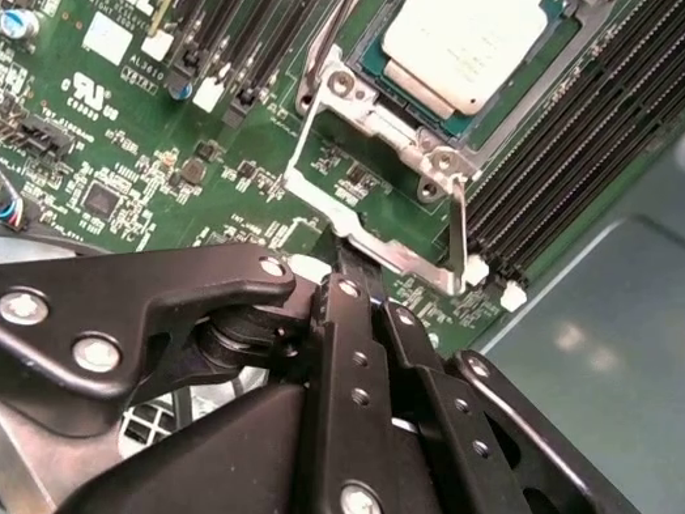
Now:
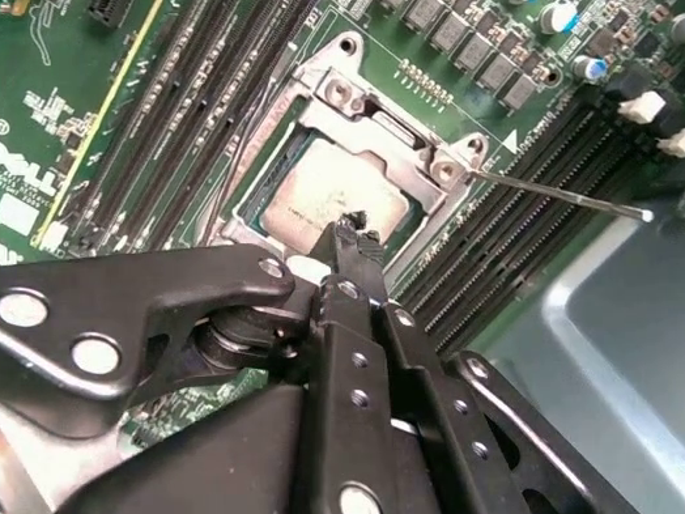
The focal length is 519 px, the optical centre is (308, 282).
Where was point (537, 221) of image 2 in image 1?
[683, 50]
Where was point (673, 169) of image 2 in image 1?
out of view
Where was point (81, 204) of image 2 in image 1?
[185, 20]
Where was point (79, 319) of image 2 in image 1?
on the gripper
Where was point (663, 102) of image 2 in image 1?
out of view
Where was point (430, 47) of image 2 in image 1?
out of view
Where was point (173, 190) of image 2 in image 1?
[285, 6]
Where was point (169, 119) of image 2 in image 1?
out of view
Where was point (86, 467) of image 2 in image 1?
on the gripper
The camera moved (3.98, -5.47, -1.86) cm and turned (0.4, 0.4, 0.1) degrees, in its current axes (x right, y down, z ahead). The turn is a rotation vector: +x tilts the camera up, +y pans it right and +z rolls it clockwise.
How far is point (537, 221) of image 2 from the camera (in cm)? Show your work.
In image 1: (683, 50)
Lens distortion: small
With the camera's turn undone = (683, 50) rotated by (-0.4, -0.4, -0.1) degrees = (676, 55)
Shift in y = 55 − 221 = -166 px
Pixels from centre = 55 − 282 = -227 px
Depth = (focal length × move down − pixels from centre × move ahead) ÷ shift = (519 × (-5.47) − (-227) × (-1.86)) ÷ (-166) = (-2838.93 − 422.22) ÷ (-166) = -3261.15 ÷ (-166) = 19.6 cm
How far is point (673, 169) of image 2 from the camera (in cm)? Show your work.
In image 1: out of view, so can't triangulate
Depth by eye ≈ 18.4 cm
